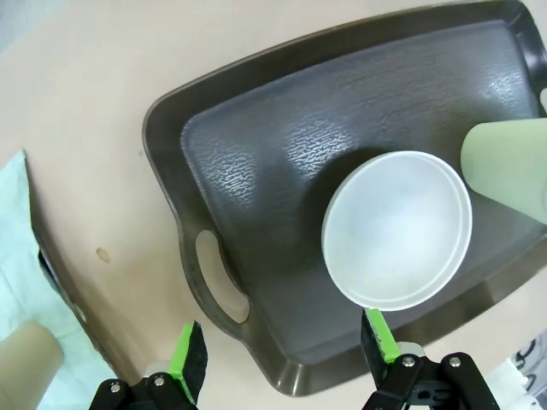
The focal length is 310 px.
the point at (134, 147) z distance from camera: 8.5 in.
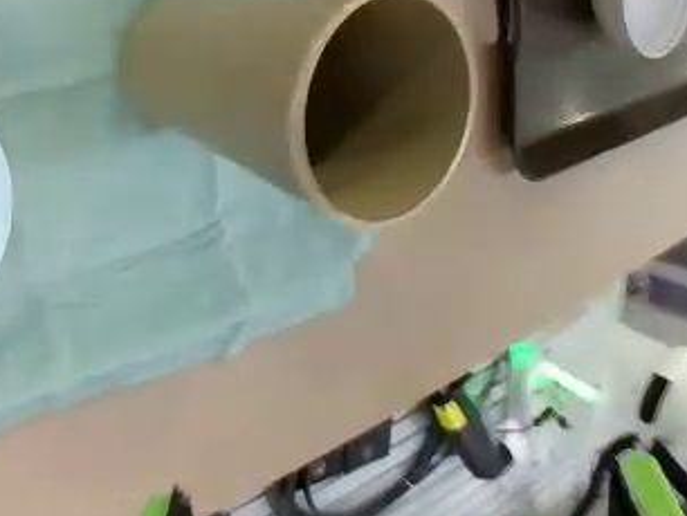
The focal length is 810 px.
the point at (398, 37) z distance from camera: 12.3 in.
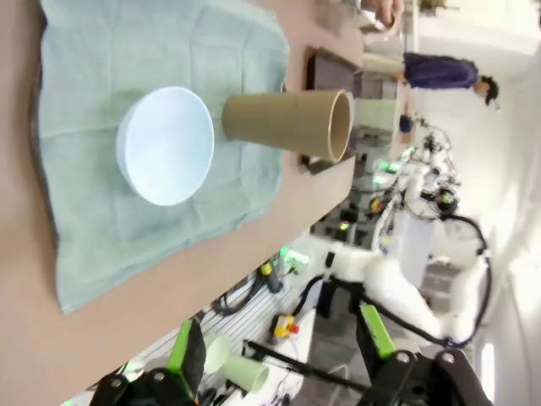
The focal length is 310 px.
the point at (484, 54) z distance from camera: 109.6 in.
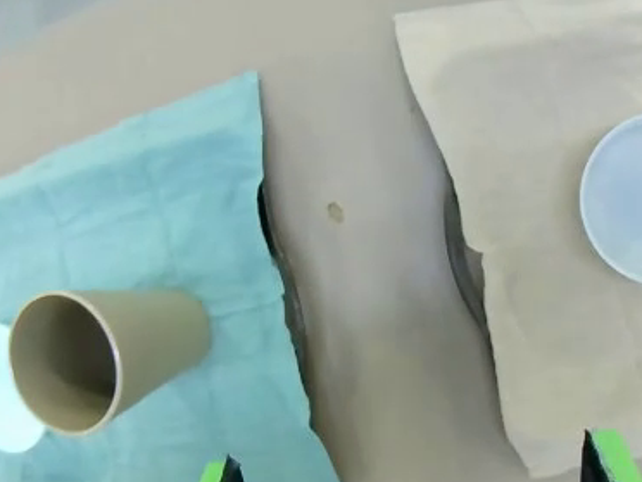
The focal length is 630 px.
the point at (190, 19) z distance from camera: 18.8 in.
